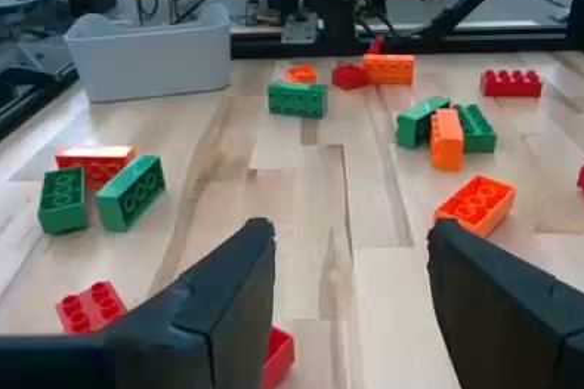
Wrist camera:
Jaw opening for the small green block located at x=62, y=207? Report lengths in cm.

Approx. 3.2 cm

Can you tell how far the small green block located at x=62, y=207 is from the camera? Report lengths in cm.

Approx. 35.1 cm

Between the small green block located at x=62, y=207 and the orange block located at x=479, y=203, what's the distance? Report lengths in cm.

Approx. 30.3 cm

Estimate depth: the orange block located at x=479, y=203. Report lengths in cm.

Approx. 34.0 cm

